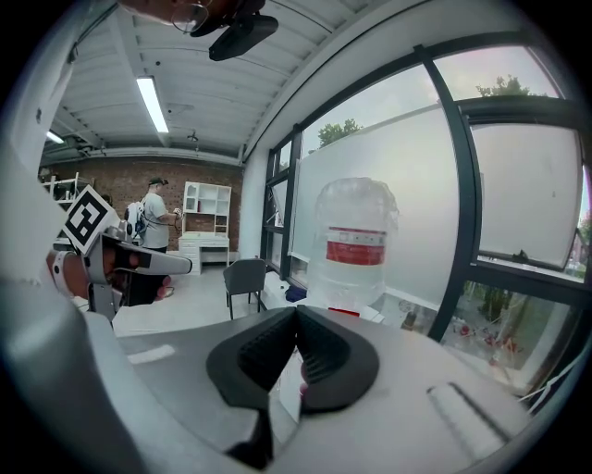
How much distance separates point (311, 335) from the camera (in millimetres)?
84

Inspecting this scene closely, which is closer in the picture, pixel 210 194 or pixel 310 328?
pixel 310 328

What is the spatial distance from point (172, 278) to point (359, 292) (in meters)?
3.13

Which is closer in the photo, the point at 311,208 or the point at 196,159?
the point at 311,208

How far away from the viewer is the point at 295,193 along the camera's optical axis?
179.4 cm

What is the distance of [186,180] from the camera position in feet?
8.47

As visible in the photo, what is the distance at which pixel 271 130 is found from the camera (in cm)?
188.8

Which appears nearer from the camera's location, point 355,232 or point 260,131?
point 355,232

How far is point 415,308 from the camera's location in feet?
2.40

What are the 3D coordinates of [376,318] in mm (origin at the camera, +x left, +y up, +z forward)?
(-314, -308, 455)

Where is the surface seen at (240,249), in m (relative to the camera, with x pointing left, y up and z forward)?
(1.337, -0.268, 3.286)

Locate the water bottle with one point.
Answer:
(353, 242)

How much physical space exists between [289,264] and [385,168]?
60.96 inches

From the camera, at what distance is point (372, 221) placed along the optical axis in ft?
1.15

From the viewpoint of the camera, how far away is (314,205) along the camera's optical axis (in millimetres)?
1490

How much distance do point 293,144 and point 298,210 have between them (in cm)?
93.0

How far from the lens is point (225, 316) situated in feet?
4.91

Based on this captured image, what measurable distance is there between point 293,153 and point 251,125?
1243 millimetres
